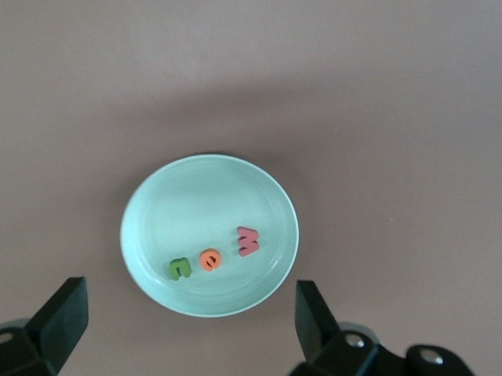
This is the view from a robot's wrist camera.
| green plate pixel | (198, 202) |
